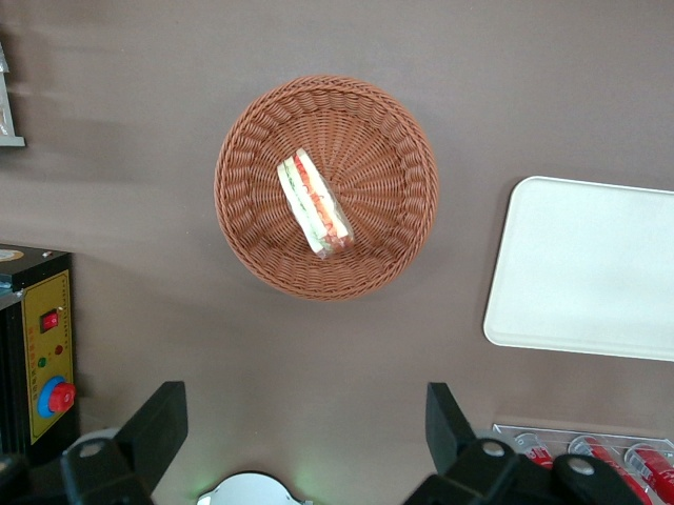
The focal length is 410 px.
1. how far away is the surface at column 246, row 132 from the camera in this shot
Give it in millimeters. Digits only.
524
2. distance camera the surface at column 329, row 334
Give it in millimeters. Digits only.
647
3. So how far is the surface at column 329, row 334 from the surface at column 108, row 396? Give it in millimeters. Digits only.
382
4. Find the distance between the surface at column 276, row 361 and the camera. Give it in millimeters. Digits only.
658
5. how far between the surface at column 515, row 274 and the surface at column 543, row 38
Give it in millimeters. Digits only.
327
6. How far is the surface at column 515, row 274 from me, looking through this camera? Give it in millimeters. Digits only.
621
